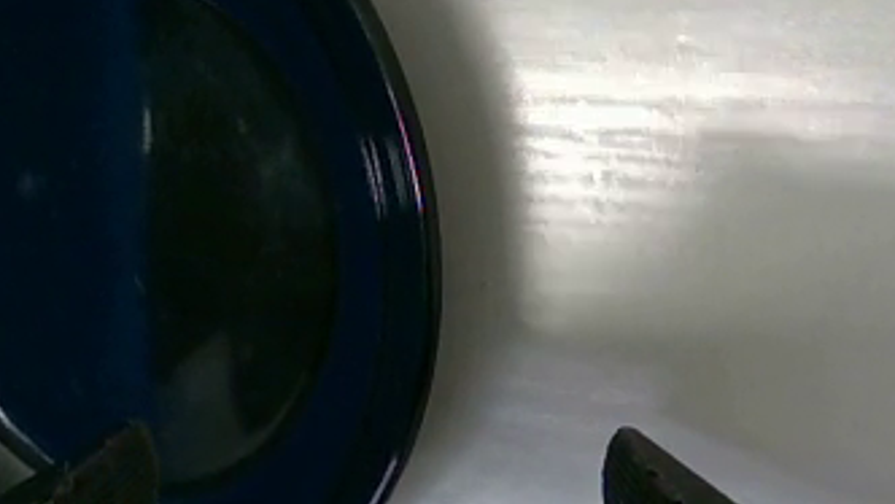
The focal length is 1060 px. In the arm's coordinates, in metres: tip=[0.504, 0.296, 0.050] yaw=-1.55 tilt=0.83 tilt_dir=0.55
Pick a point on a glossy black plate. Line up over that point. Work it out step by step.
Glossy black plate: pixel (109, 173)
Going straight down, the gripper lands at: (424, 424)
Gap right in the image ≈ -0.066 m
Gap up in the image ≈ 0.036 m
Image right, in the arm's axes = (cos(yaw), sin(yaw)) = (cos(-1.55), sin(-1.55)) = (0.021, -1.000)
Image up, in the arm's axes = (-sin(yaw), cos(yaw)) = (1.000, 0.021)
Move = gap right × image right + gap up × image up = -0.066 × (0.021, -1.000) + 0.036 × (1.000, 0.021) = (0.035, 0.067) m
Goal = tip + move = (0.504, 0.296) + (0.035, 0.067) = (0.539, 0.363) m
Length of the move = √(0.035² + 0.067²) = 0.076 m
Lined up before moving (within 0.02 m)? 0.076 ≥ 0.02, so no
